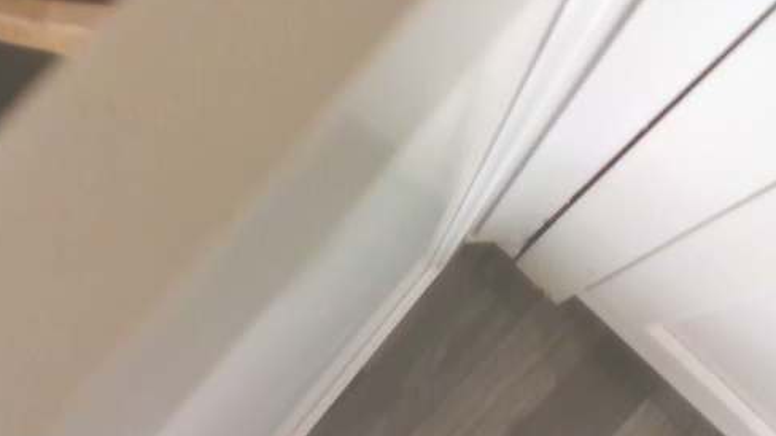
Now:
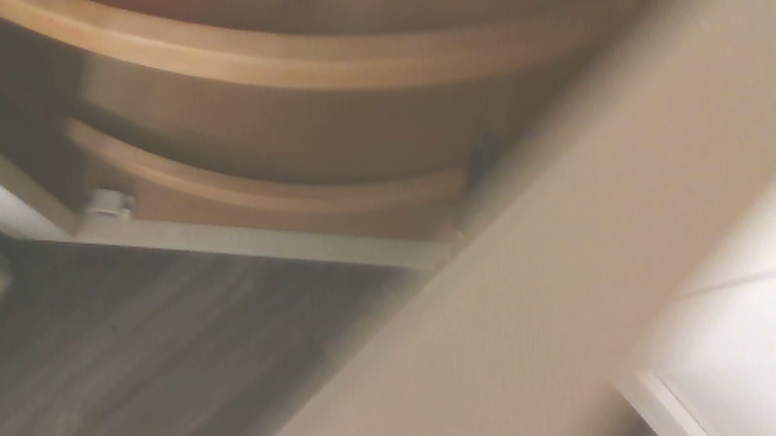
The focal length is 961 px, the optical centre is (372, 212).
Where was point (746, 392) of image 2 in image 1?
[751, 331]
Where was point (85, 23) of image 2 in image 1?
[25, 18]
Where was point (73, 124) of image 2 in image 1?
hidden
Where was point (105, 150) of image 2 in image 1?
hidden
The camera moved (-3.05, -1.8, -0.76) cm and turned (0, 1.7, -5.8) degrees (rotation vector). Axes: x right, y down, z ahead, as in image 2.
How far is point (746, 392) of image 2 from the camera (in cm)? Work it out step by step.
Same point in image 1: (751, 331)
Lens distortion: small
With the camera's turn undone = (751, 331) rotated by (0, -1.7, 5.8) degrees = (705, 366)
Parallax in x = 705 - 746 = -41 px
Pixels from centre = 705 - 372 = 333 px
Depth = (focal length · move right - pixels from centre · move ahead) / parallax = (961 · (-3.05) - 333 · (-0.76)) / (-41) = (-2931.05 - (-253.08)) / (-41) = -2677.97 / (-41) = 65.3 cm
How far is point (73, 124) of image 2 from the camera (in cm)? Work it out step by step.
Same point in image 1: hidden, so can't triangulate
Depth by eye ≈ 76.0 cm
